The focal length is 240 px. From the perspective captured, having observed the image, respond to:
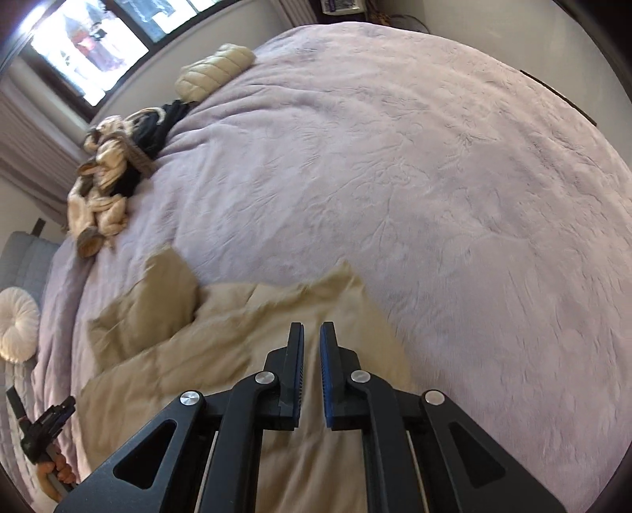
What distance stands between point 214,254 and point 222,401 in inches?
8.75

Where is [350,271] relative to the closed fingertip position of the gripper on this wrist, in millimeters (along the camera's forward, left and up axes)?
(22, -24, 34)

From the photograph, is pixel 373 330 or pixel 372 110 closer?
pixel 373 330

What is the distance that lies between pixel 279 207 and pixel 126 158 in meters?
0.50

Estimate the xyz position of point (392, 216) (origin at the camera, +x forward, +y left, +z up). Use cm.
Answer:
(19.4, -7.0, 4.4)

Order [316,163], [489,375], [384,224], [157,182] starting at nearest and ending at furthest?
1. [489,375]
2. [384,224]
3. [316,163]
4. [157,182]

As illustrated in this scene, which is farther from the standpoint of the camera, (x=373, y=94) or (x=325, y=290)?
(x=373, y=94)

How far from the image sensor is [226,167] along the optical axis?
329mm

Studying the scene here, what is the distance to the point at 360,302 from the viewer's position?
0.14m

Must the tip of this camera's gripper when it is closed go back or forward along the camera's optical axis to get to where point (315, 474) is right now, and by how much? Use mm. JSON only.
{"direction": "back", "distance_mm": 36}

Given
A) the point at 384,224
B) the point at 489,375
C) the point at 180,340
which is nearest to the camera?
the point at 489,375

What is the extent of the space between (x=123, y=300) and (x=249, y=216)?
8.14 inches

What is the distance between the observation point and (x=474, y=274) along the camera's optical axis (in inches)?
5.86

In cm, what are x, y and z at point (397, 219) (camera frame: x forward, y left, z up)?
(19.1, -7.3, 4.1)

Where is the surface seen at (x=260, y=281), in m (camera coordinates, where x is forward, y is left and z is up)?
(0.221, 0.046, -0.012)

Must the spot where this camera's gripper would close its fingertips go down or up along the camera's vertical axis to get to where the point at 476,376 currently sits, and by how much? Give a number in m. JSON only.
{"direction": "down", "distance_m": 0.037}

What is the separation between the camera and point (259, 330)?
5.86 inches

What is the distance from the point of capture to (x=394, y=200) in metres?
0.20

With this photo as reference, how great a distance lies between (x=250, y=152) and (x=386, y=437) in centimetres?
36.3

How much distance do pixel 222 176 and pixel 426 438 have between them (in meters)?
0.37

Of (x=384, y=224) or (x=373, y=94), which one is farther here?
(x=373, y=94)

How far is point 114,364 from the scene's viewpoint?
0.19 m

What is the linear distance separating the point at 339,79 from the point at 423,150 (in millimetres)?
251

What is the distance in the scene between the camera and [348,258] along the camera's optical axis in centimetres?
19.6

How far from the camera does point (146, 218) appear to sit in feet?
1.31

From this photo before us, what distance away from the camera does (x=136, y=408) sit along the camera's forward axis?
144 millimetres

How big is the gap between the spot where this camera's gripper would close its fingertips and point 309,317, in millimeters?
18
